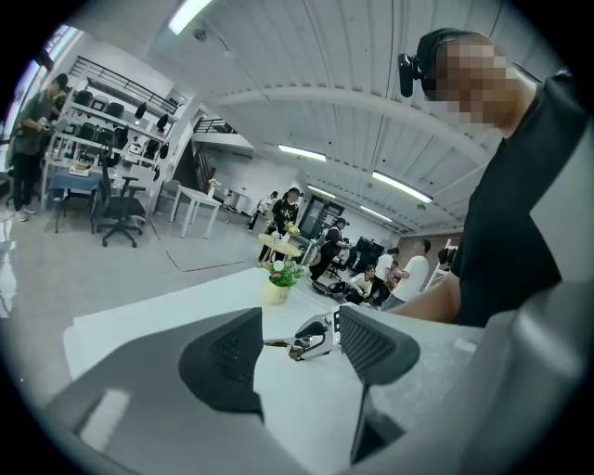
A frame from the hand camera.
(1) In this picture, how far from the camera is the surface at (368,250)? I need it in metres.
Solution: Roughly 4.315 metres.
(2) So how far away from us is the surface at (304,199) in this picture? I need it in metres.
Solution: About 4.747 metres.
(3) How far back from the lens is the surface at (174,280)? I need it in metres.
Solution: Close to 1.174 metres.
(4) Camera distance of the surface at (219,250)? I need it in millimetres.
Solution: Roughly 2301 millimetres from the viewpoint.
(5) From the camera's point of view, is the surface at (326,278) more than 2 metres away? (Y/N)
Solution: Y
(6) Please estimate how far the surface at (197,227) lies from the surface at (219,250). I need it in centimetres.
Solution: I'd say 97.7 centimetres.
